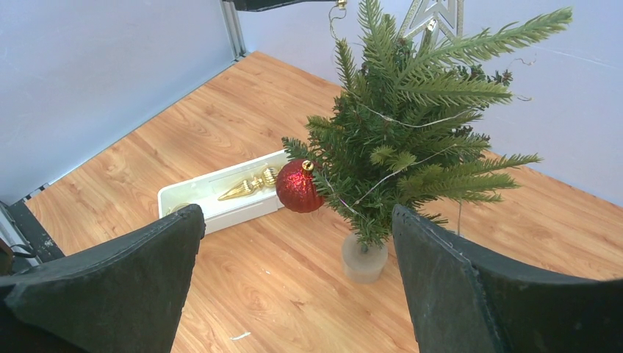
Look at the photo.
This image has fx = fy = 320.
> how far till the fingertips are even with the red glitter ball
10.5 cm
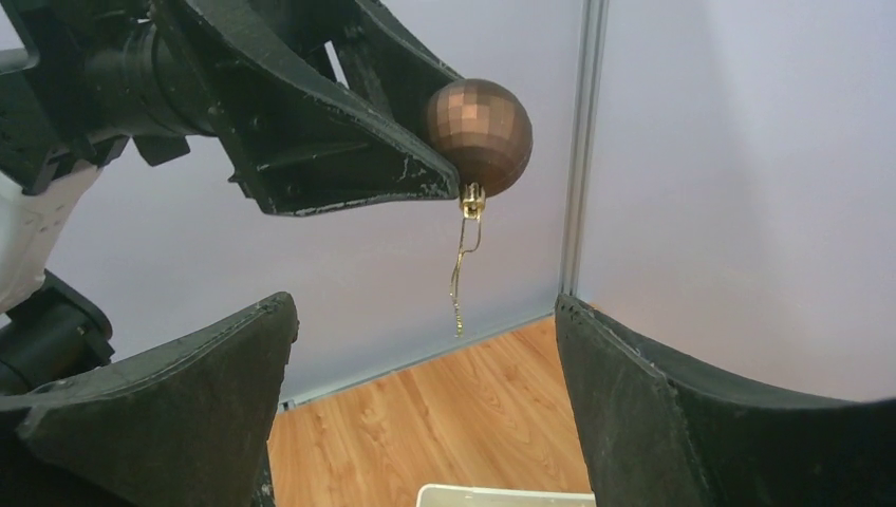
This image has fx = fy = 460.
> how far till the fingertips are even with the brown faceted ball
6.1 cm
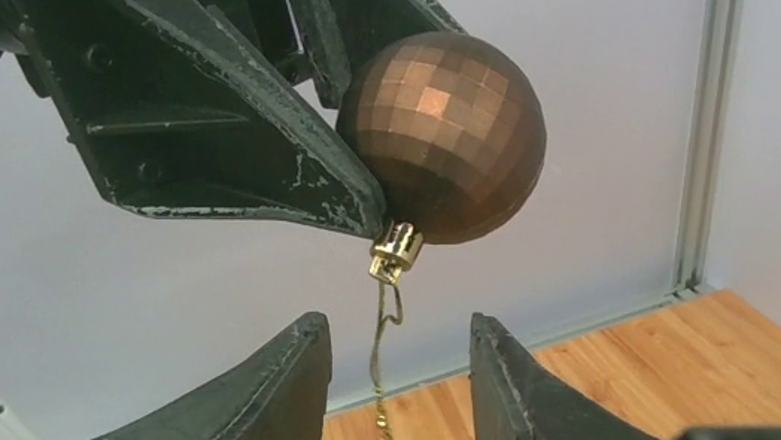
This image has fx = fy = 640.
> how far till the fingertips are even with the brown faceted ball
2.0 cm
